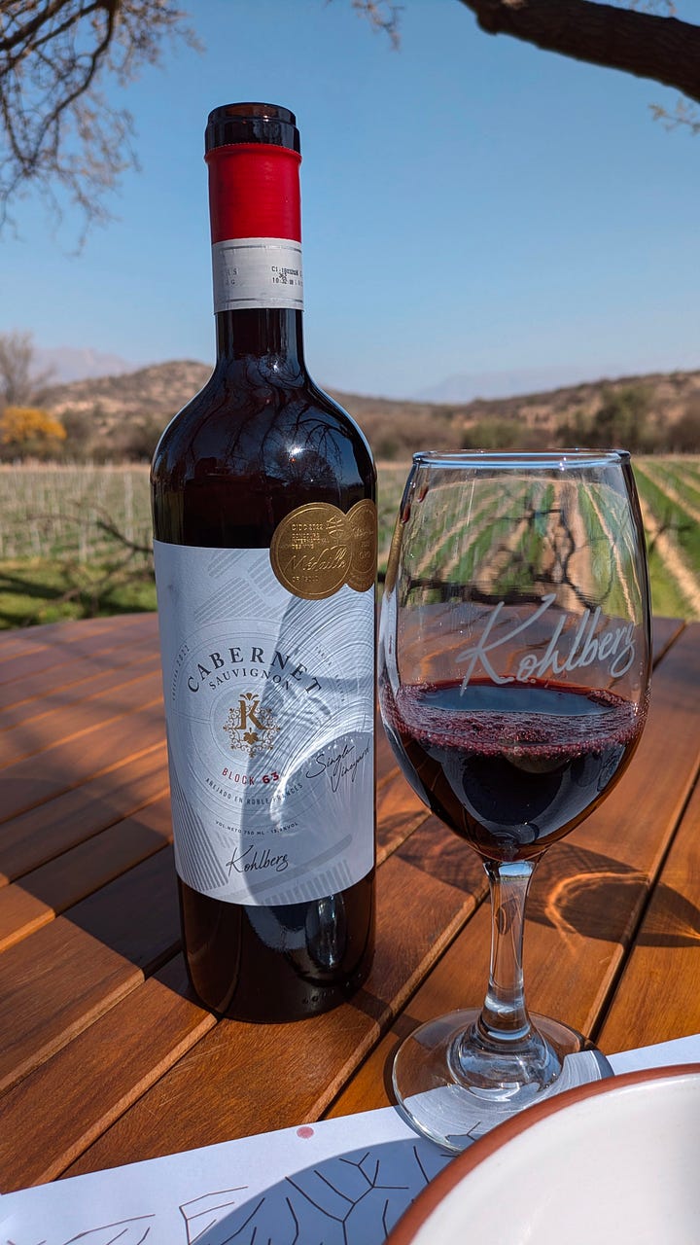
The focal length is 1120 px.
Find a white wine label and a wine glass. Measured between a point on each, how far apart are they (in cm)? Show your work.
White wine label: at (265, 728), depth ≈ 35.5 cm
Wine glass: at (508, 719), depth ≈ 33.5 cm
Gap across the image ≈ 7.4 cm
Depth gap = 35.5 - 33.5 = 2.0 cm
Total distance = sqrt(gap across the image^2 + depth gap^2) = sqrt(7.4^2 + 2.0^2) = 7.7 cm
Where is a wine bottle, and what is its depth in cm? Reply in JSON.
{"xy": [269, 621], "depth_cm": 35.0}
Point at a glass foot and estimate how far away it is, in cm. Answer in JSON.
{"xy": [485, 1076], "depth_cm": 35.9}
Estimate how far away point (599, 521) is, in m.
0.320
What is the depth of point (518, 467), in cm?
31.3
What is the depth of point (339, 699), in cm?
36.6
